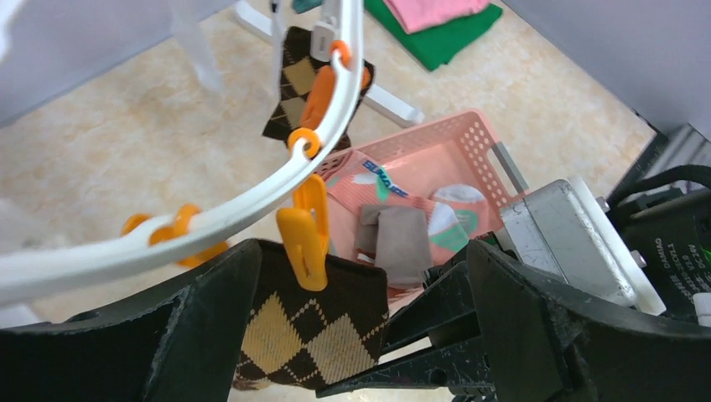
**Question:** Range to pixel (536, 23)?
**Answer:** Looks like 74 cm.

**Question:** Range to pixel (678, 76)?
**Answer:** Looks like 67 cm.

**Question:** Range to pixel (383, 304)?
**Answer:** Looks like 18 cm.

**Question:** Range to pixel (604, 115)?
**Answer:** Looks like 69 cm.

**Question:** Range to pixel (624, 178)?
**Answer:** Looks like 64 cm.

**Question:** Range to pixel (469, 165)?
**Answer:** Looks like 59 cm.

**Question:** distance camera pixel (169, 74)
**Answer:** It's about 57 cm away.

